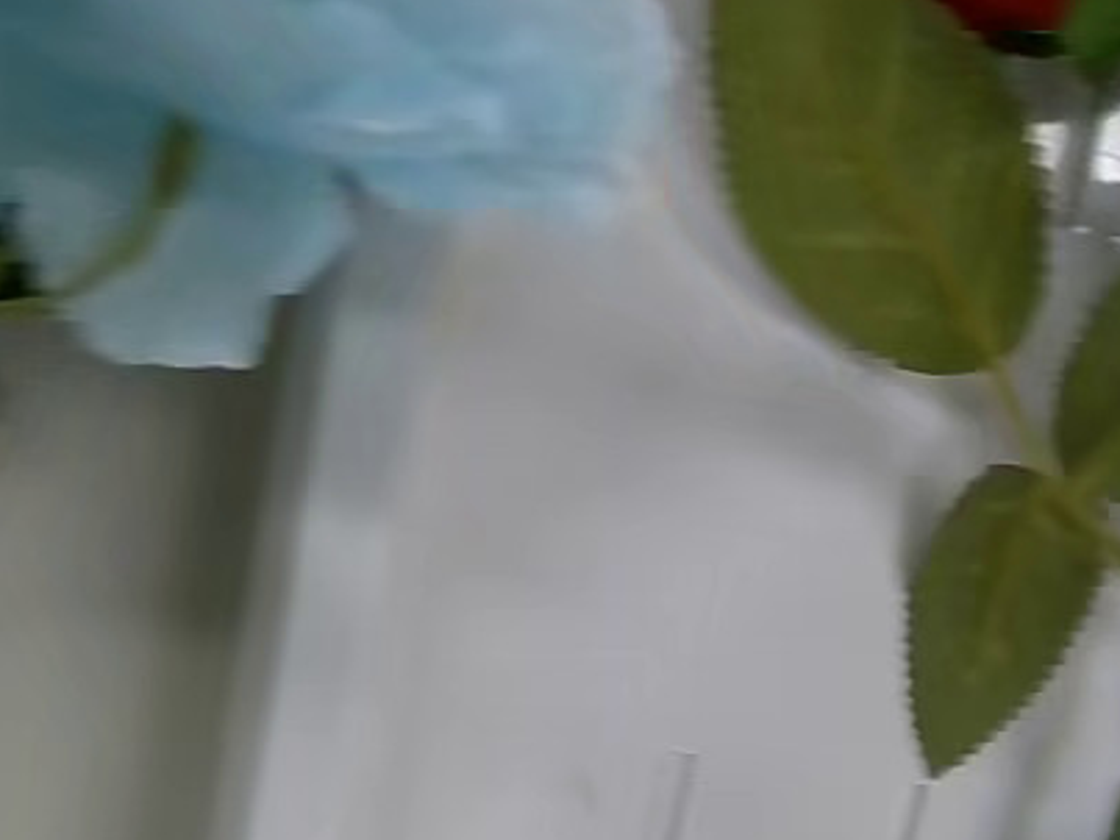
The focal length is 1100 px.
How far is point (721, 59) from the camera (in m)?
0.18
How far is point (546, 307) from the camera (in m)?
0.18
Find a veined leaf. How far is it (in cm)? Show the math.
Pixel: (882, 165)
Edges: (725, 167), (1025, 124)
Span in the image = √((1025 − 725)² + (167 − 124)²) = 303 px
Physical span ≈ 5.3 cm
Depth = focal length × physical span ÷ span in the image = 1100 × 5.3 ÷ 303 = 19.2 cm
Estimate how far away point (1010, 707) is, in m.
0.21
